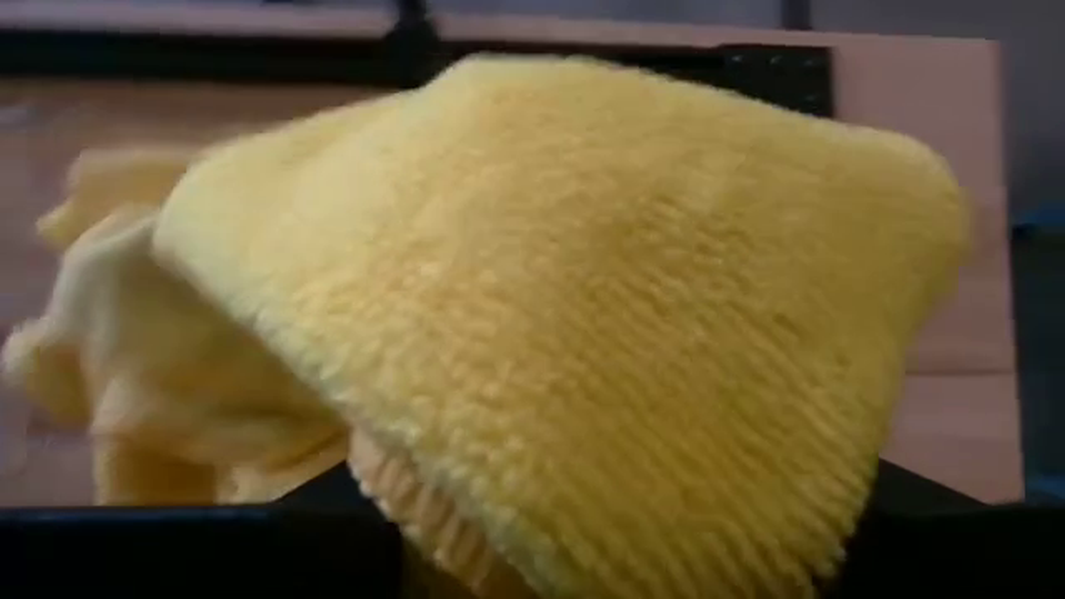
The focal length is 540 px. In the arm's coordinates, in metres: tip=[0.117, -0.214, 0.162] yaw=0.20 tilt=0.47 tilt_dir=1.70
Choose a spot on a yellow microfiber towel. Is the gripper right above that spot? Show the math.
Yellow microfiber towel: at (138, 365)
Going straight down, the gripper lands at: (549, 371)
Gap right in the image: about -0.130 m
Gap up in the image: about 0.004 m
Image right, in the arm's axes = (cos(yaw), sin(yaw)) = (cos(0.20), sin(0.20)) = (0.980, 0.199)
Image up, in the arm's axes = (-sin(yaw), cos(yaw)) = (-0.199, 0.980)
Move = gap right * image right + gap up * image up = -0.130 * (0.980, 0.199) + 0.004 * (-0.199, 0.980) = (-0.128, -0.022) m
Goal = tip + move = (0.117, -0.214) + (-0.128, -0.022) = (-0.011, -0.236) m
Distance to move = sqrt((-0.128)^2 + (-0.022)^2) = 0.130 m
Lined up (within 0.02 m)? 0.130 >= 0.02, so no
